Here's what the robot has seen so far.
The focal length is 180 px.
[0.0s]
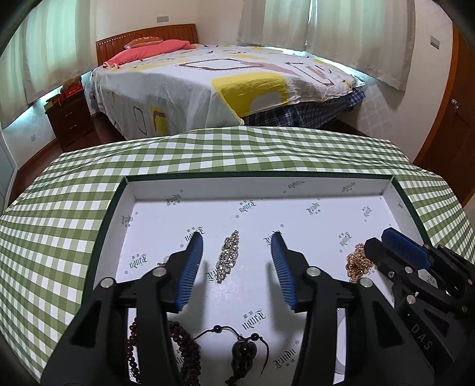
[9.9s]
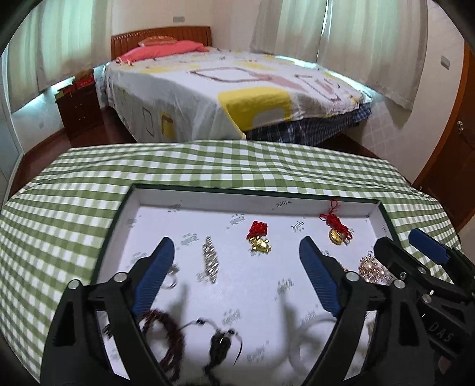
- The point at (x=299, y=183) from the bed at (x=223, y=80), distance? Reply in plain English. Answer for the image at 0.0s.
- Straight line: 25.3 cm.
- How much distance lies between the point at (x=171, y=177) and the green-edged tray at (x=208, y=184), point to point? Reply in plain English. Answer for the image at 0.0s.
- It's about 3.7 cm.
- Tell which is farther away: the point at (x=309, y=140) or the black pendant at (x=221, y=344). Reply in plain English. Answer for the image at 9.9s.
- The point at (x=309, y=140).
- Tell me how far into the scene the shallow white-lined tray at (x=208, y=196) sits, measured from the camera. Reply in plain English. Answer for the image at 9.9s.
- Close to 19.8 cm.
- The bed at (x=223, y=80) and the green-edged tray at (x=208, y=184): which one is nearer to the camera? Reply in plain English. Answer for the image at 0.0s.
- The green-edged tray, it seems.
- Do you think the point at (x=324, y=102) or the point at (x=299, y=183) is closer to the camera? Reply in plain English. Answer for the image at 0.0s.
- Looks like the point at (x=299, y=183).
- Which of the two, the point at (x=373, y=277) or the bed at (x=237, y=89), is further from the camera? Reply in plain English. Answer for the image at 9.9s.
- The bed at (x=237, y=89) is further away.
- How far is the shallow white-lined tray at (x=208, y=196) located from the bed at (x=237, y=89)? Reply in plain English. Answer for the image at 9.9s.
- The distance is about 28.8 cm.
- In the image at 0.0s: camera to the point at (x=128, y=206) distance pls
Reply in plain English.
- Depth: 16.8 cm.
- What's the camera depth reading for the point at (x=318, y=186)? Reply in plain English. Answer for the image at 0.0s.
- Its depth is about 18.6 cm.
